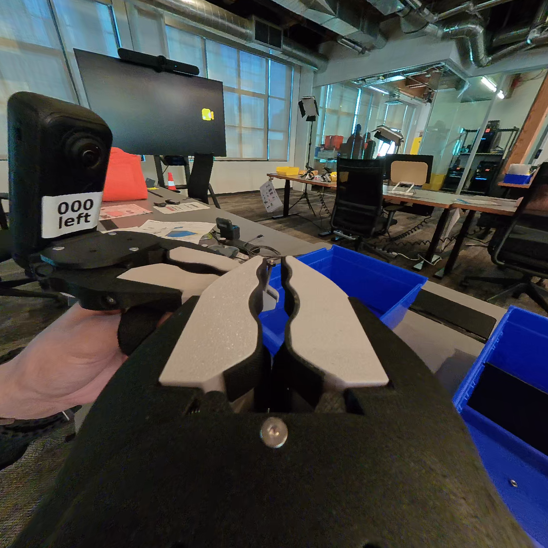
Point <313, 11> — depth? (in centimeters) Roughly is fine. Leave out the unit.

319

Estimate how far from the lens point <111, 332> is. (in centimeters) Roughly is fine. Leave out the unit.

15

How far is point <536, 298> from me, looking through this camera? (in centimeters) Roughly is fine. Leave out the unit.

164

